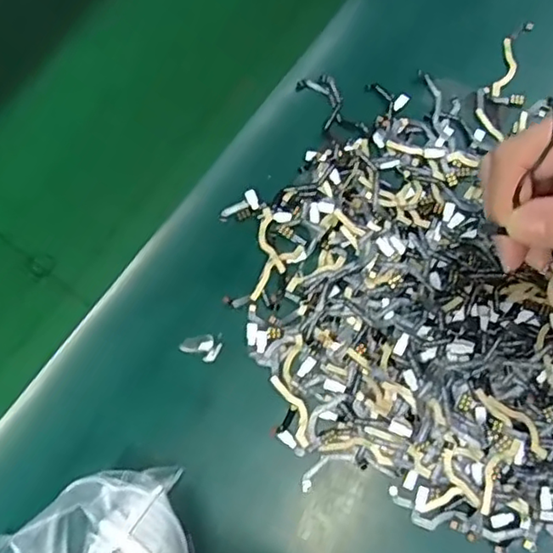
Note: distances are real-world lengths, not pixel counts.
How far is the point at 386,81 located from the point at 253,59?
101 mm

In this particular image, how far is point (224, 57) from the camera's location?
1.348ft

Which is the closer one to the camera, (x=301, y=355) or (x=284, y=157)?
(x=301, y=355)

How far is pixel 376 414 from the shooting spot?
0.979 feet

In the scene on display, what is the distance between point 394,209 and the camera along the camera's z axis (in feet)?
1.07

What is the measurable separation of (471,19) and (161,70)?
19.6 cm

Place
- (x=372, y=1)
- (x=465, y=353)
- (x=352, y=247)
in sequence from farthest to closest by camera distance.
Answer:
(x=372, y=1), (x=352, y=247), (x=465, y=353)

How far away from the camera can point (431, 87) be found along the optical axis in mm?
344

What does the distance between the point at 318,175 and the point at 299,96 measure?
0.05 metres

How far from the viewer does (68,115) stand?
1.382 ft

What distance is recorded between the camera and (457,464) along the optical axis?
288 mm

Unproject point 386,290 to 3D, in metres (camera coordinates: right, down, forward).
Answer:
(0.057, 0.007, 0.312)

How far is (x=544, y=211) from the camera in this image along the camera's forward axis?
0.22m

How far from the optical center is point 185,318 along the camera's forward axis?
0.34 meters

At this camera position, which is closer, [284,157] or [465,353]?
[465,353]

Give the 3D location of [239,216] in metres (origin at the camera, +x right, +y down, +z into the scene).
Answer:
(-0.018, -0.032, 0.344)

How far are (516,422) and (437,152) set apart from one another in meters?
0.15

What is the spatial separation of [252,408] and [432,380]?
91 millimetres

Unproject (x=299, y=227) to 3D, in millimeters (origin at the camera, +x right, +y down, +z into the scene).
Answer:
(14, -26, 336)

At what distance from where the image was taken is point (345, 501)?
0.30 meters

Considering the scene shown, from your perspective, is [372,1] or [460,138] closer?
[460,138]

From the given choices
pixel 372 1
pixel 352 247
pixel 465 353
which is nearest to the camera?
pixel 465 353

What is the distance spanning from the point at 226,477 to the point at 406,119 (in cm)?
21.1
